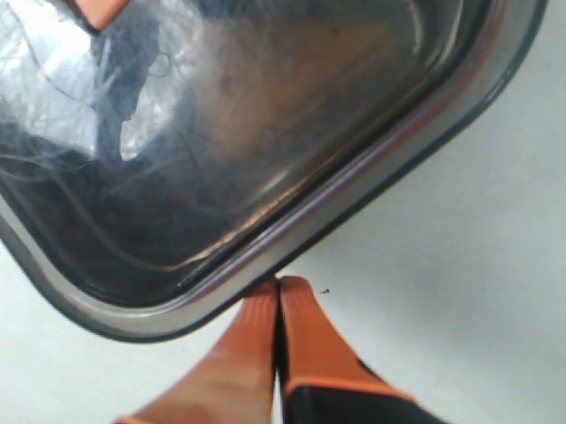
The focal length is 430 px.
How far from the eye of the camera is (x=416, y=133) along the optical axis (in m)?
0.098

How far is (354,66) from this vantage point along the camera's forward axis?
0.523 ft

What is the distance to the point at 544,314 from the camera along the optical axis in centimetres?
16.0

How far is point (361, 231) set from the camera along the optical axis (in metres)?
0.176

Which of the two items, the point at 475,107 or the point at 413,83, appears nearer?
the point at 475,107

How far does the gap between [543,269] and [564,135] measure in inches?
1.88

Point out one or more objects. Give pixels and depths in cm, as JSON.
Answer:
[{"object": "lid", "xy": [265, 132], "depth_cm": 16.9}]

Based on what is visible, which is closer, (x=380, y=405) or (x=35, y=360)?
(x=380, y=405)

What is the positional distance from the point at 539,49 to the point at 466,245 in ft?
0.236

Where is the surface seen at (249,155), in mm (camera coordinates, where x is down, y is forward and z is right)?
(-15, 171, -13)

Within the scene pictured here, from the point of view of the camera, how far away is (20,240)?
126mm

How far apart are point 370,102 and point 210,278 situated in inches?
3.49

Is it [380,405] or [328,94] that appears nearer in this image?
[380,405]

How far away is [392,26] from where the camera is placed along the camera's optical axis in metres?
0.155

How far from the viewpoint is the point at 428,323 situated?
0.173m

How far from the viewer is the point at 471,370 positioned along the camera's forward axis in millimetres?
171

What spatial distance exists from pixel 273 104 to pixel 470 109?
87 millimetres

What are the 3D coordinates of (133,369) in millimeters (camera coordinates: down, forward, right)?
(89, 222, -75)
